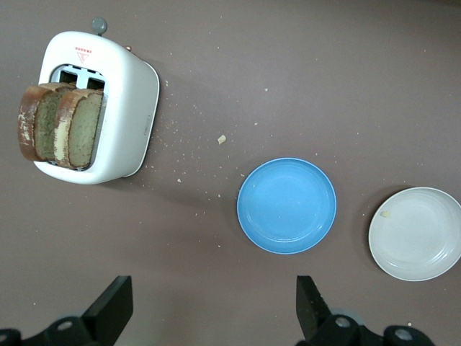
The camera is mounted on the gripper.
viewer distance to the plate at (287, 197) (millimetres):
574
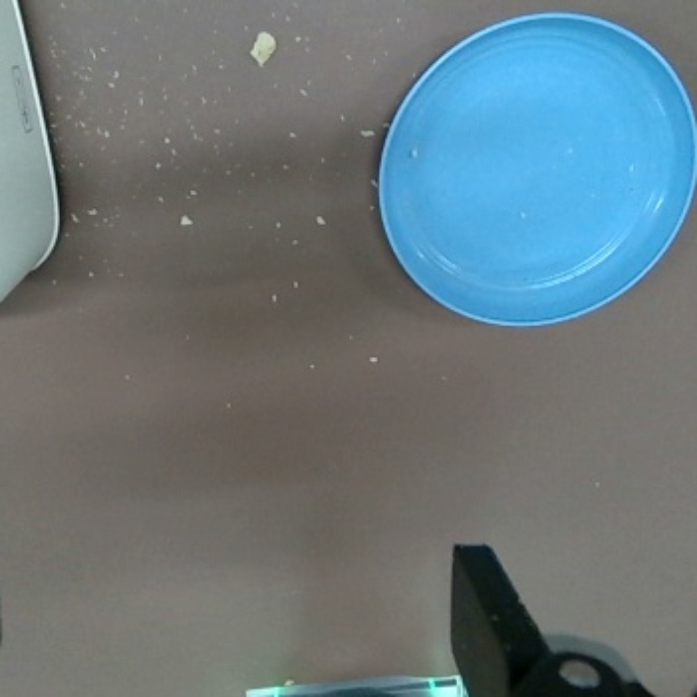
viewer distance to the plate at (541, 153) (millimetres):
490
